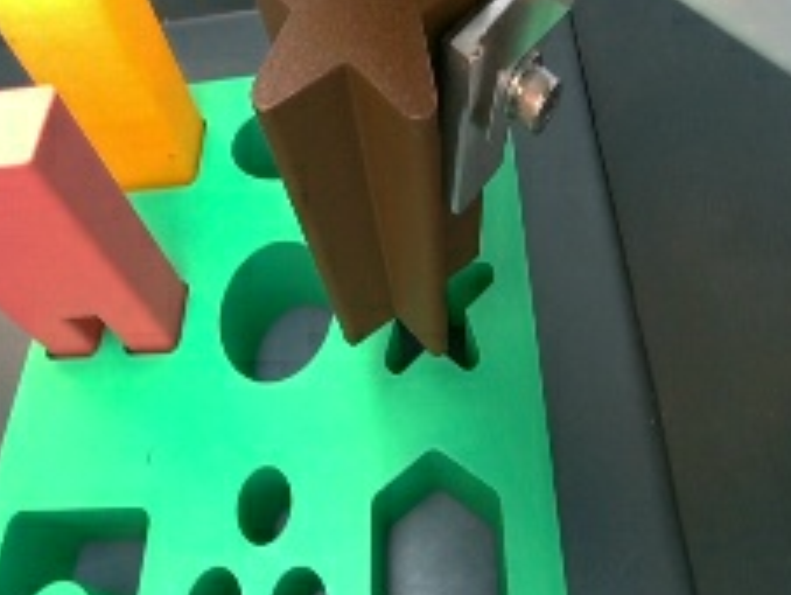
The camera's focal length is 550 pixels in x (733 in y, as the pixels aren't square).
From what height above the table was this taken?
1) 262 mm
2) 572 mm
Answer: 1)
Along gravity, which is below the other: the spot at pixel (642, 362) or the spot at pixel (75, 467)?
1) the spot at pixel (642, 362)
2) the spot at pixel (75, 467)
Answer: 1)
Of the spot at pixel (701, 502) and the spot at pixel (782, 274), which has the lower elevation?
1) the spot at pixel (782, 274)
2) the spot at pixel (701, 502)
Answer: 2)
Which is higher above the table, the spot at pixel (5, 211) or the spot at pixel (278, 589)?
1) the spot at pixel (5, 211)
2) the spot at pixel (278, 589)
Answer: 1)
